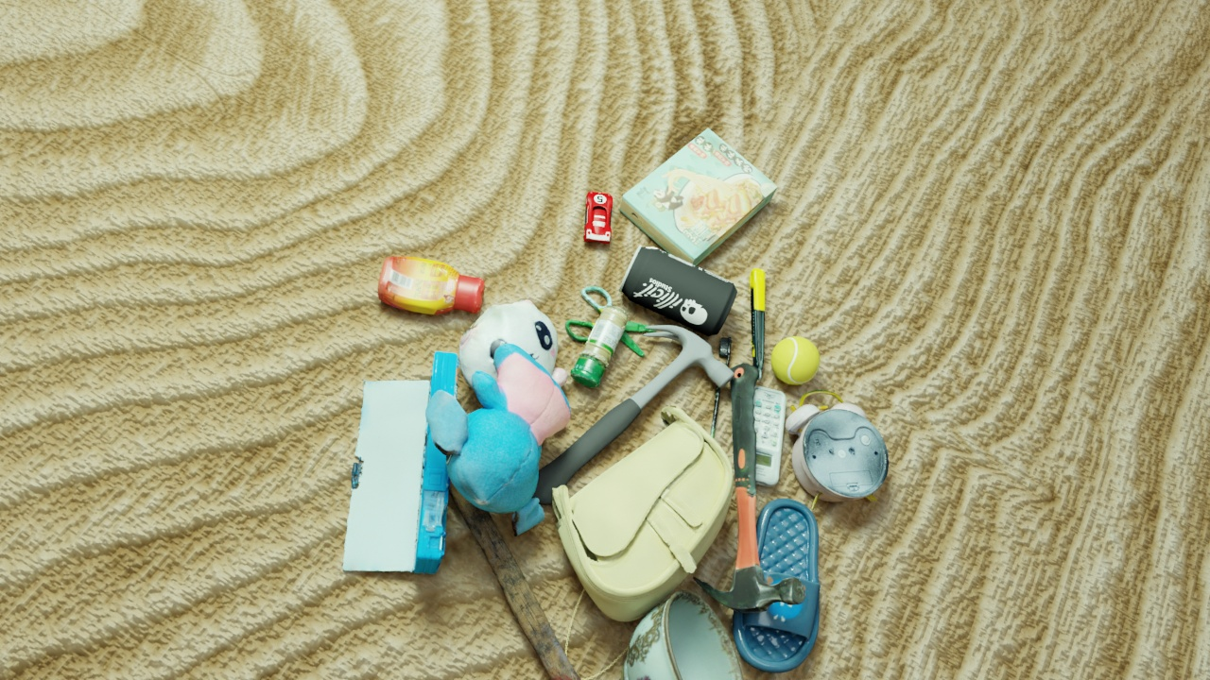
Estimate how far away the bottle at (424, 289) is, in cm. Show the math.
Edges: (379, 278), (483, 296)
Actual size across the line of sight ~ 13.9 cm
Size in pixels = sqrt((483 - 379)**2 + (296 - 278)**2) = 106 px
Focal length ~ 870 px
Depth = focal length * actual size / size in pixels = 870 * 13.9 / 106 = 114.1 cm
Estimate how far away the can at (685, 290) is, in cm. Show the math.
Edges: (628, 266), (728, 313)
Actual size across the line of sight ~ 15.0 cm
Size in pixels = sqrt((728 - 628)**2 + (313 - 266)**2) = 110 px
Depth = focal length * actual size / size in pixels = 870 * 15.0 / 110 = 118.6 cm
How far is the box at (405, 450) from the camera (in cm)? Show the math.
Edges: (437, 351), (421, 572)
Actual size across the line of sight ~ 25.9 cm
Size in pixels = sqrt((437 - 421)**2 + (572 - 351)**2) = 222 px
Depth = focal length * actual size / size in pixels = 870 * 25.9 / 222 = 101.5 cm
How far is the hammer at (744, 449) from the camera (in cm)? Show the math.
Edges: (740, 363), (794, 604)
Actual size across the line of sight ~ 30.6 cm
Size in pixels = sqrt((794 - 740)**2 + (604 - 363)**2) = 247 px
Depth = focal length * actual size / size in pixels = 870 * 30.6 / 247 = 107.8 cm
